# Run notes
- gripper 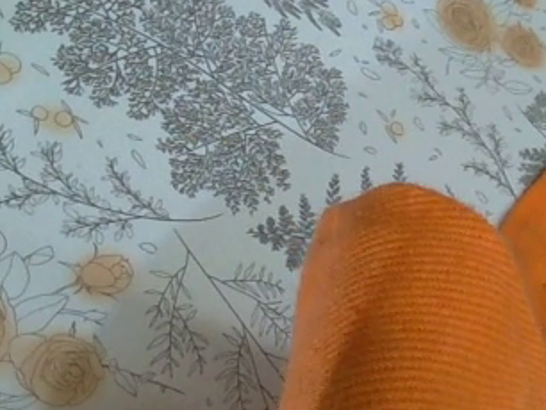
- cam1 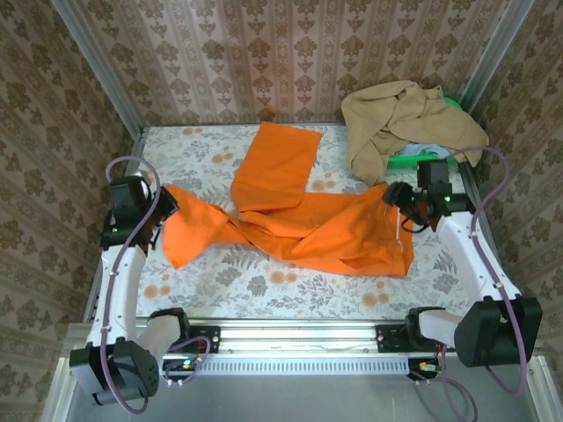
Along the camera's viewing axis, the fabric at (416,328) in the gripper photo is 95 millimeters out.
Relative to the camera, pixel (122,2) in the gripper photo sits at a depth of 327 millimeters.
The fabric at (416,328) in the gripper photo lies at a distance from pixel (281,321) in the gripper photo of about 211 millimeters.
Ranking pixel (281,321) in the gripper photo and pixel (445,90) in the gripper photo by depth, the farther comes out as pixel (445,90) in the gripper photo.
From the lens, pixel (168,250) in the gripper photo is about 297 millimeters away.
